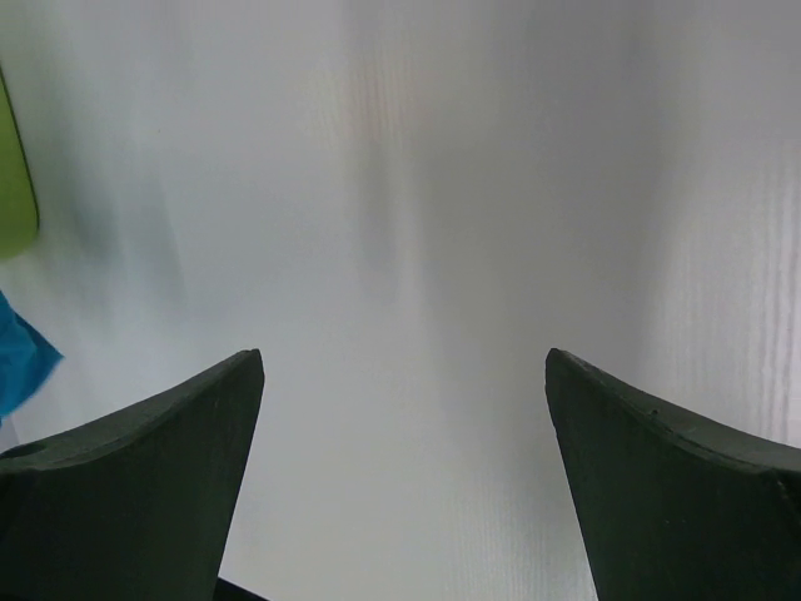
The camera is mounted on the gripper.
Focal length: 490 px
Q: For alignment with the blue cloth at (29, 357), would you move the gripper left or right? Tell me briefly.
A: The blue cloth at (29, 357)? left.
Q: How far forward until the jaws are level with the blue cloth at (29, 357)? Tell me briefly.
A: 5.4cm forward.
